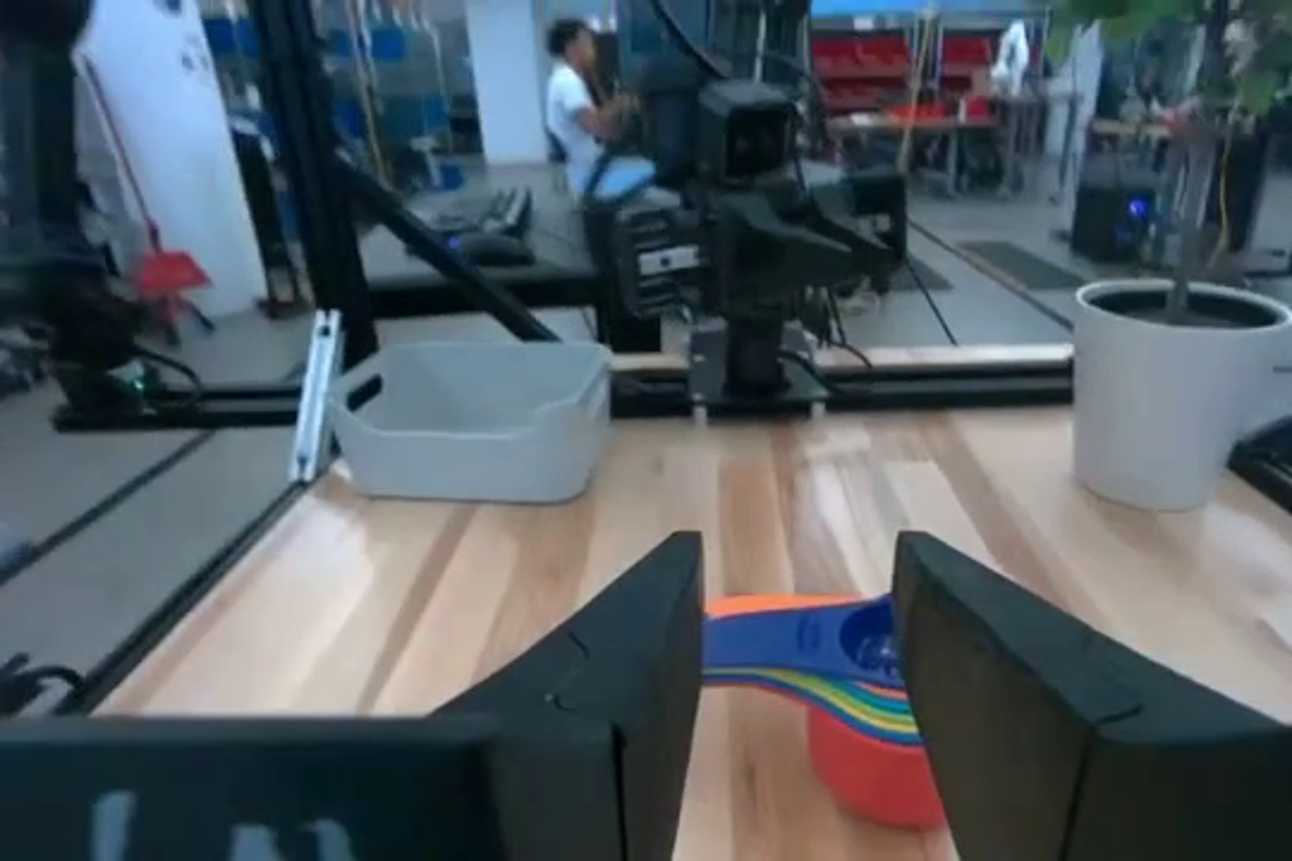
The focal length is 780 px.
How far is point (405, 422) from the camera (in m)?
0.65
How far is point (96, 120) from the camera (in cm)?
338.1
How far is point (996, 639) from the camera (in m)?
0.07
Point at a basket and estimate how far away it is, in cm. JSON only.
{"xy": [470, 441], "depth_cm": 54.7}
